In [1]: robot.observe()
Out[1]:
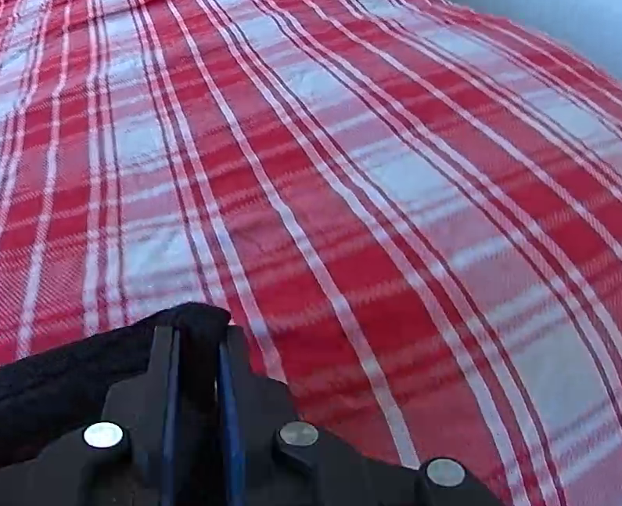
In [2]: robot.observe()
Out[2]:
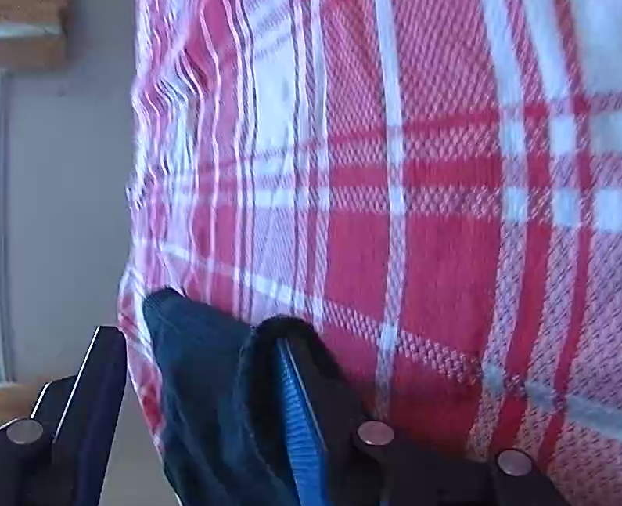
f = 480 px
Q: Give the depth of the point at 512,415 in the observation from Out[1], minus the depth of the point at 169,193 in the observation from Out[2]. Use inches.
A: -6.7
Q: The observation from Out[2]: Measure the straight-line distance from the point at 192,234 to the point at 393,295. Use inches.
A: 7.9
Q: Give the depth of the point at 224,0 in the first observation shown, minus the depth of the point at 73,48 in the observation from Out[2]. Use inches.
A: -24.2
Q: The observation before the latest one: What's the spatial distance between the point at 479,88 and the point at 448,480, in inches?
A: 15.0
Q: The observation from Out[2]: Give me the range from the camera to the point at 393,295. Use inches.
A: 5.2
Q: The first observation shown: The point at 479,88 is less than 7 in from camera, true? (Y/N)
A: N
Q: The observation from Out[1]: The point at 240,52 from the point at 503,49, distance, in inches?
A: 11.3
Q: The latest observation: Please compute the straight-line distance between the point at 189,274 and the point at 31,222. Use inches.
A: 48.2
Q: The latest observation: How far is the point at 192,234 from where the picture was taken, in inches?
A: 12.0
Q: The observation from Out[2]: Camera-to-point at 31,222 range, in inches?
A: 50.1
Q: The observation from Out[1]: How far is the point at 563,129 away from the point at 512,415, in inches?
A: 9.4
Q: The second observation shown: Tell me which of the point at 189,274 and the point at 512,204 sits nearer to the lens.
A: point at 512,204
